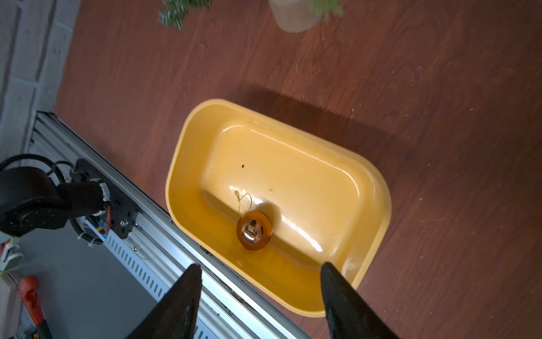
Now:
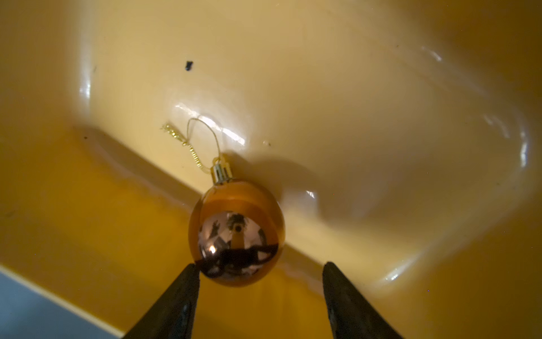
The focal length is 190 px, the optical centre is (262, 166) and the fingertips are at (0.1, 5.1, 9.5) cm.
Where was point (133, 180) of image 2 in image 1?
[217, 212]
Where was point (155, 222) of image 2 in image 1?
[225, 227]
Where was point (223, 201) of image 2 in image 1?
[249, 216]
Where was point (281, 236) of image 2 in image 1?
[269, 230]
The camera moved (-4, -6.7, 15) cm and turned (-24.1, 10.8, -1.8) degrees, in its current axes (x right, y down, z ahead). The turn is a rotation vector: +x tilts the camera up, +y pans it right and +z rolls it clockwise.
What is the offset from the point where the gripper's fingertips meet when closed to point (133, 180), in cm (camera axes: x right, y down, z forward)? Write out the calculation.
In image 1: (217, 212)
Lens distortion: small, but non-square pixels can throw off triangulation
Depth: about 12.1 cm
Right of the camera = (x - centre x) * depth / focal length = (133 - 262) * 12.1 / 190 = -8.2 cm
Down from the camera = (y - centre y) * depth / focal length = (180 - 166) * 12.1 / 190 = 0.9 cm
From the fingertips = (right, down, depth) - fingertips = (-8.2, 0.9, 12.1) - (0.1, 5.1, 9.5) = (-8.3, -4.2, 2.6) cm
Is that point where the fingertips would close? no
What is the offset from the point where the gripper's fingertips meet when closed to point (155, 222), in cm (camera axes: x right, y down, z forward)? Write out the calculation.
In image 1: (225, 227)
Lens distortion: small
Corrected for the turn = (225, 227) rotated by (24.1, -10.8, 1.8) degrees = (187, 144)
Shift in y = 144 - 222 = -78 px
Pixels from centre = 144 - 166 = -22 px
Depth = (focal length * move down - pixels from centre * move ahead) / shift = (190 * (-6.7) - (-22) * 15) / (-78) = (-1273 - (-330)) / (-78) = -943 / (-78) = 12.1 cm
Right of the camera: about -6.8 cm
Down from the camera: about 3.3 cm
From the fingertips = (right, down, depth) - fingertips = (-6.8, 3.3, 12.1) - (0.1, 5.1, 9.5) = (-6.9, -1.8, 2.6) cm
Is that point where the fingertips would close? no
